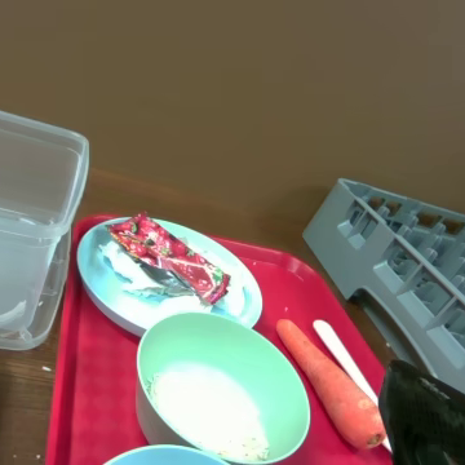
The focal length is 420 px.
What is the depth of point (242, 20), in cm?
49.9
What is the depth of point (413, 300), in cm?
42.5
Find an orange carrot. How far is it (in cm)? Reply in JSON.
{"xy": [350, 407], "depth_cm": 31.0}
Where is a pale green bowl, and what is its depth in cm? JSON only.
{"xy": [195, 337], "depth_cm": 31.2}
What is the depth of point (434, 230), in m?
0.639
